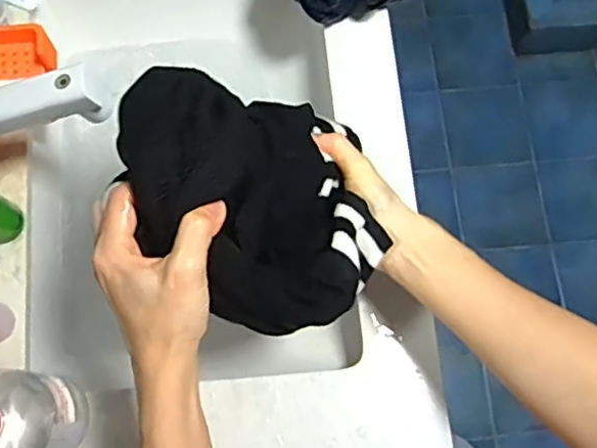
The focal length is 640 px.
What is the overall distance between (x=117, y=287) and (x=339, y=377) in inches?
9.91

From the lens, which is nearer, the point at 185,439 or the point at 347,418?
the point at 185,439

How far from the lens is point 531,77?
157.0 cm

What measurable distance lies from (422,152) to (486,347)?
3.597 ft

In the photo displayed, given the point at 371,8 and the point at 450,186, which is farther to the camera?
the point at 450,186

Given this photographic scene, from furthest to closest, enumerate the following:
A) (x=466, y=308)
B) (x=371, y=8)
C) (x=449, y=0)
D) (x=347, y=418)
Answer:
1. (x=449, y=0)
2. (x=371, y=8)
3. (x=347, y=418)
4. (x=466, y=308)

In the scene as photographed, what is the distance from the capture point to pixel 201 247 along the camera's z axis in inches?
14.55

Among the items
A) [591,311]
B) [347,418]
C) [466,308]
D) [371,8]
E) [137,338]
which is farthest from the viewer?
[591,311]

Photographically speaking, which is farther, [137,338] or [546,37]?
[546,37]

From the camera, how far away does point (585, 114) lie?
5.131 feet

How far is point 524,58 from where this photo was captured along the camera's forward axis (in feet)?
5.177

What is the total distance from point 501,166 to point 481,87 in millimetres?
203

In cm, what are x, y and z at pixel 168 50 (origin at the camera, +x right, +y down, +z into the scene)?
(-15.7, -20.9, 76.2)

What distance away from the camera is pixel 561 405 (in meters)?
0.423

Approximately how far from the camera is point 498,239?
4.783ft

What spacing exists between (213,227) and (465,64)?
1356 millimetres

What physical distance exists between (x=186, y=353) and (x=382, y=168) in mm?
307

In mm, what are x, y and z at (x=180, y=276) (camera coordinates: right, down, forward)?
(-69, 31, 369)

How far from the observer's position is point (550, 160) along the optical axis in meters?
1.516

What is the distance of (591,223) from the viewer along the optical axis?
1496mm

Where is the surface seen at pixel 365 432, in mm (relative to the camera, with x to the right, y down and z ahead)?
(57, 178, 549)

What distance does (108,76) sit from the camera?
756 millimetres

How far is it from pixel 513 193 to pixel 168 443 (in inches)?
50.22
